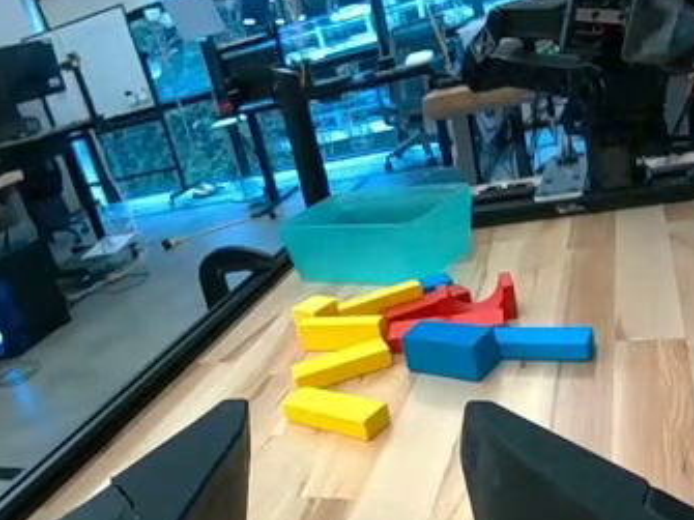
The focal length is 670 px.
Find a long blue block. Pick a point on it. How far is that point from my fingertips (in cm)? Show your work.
Where the fingertips would meet: pixel (362, 434), depth ≈ 11.0 cm
Long blue block: pixel (527, 342), depth ≈ 46.7 cm
Ahead = object depth − fingertip depth = 46.7 − 11.0 = 35.7 cm
Right of the fingertips ≈ 14.8 cm
Down from the fingertips ≈ -0.1 cm
Straight-line distance = √(ahead² + right² + down²) = √(35.7² + 14.8² + (-0.1)²) = 38.6 cm
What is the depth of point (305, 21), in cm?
392.7
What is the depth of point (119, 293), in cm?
398.1
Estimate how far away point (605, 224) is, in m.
0.67
